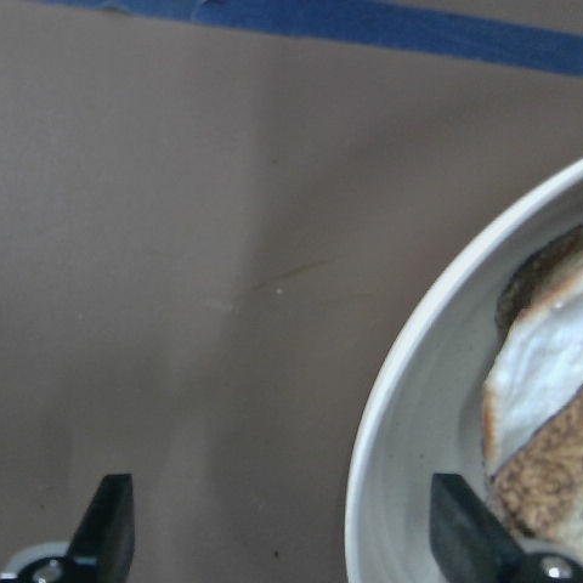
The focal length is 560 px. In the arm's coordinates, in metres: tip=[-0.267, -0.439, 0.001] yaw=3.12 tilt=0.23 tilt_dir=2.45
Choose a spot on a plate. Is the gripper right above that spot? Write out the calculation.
Plate: at (420, 424)
Spot straight below the gripper: (272, 482)
Offset right in the picture ≈ 0.046 m
Offset up in the picture ≈ 0.014 m
Picture right, in the arm's axes = (cos(yaw), sin(yaw)) = (cos(3.12), sin(3.12)) = (-1.000, 0.022)
Picture up, in the arm's axes = (-sin(yaw), cos(yaw)) = (-0.022, -1.000)
Move = offset right × picture right + offset up × picture up = 0.046 × (-1.000, 0.022) + 0.014 × (-0.022, -1.000) = (-0.046, -0.013) m
Goal = tip + move = (-0.267, -0.439) + (-0.046, -0.013) = (-0.313, -0.452) m
Length of the move = √((-0.046)² + (-0.013)²) = 0.048 m
Lined up (within 0.02 m)? 0.048 ≥ 0.02, so no
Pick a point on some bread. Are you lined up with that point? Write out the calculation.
Bread: at (550, 407)
Spot straight below the gripper: (272, 482)
Offset right in the picture ≈ 0.066 m
Offset up in the picture ≈ 0.029 m
Picture right, in the arm's axes = (cos(yaw), sin(yaw)) = (cos(3.12), sin(3.12)) = (-1.000, 0.022)
Picture up, in the arm's axes = (-sin(yaw), cos(yaw)) = (-0.022, -1.000)
Move = offset right × picture right + offset up × picture up = 0.066 × (-1.000, 0.022) + 0.029 × (-0.022, -1.000) = (-0.067, -0.028) m
Goal = tip + move = (-0.267, -0.439) + (-0.067, -0.028) = (-0.334, -0.467) m
Length of the move = √((-0.067)² + (-0.028)²) = 0.073 m
Lined up (within 0.02 m)? 0.073 ≥ 0.02, so no
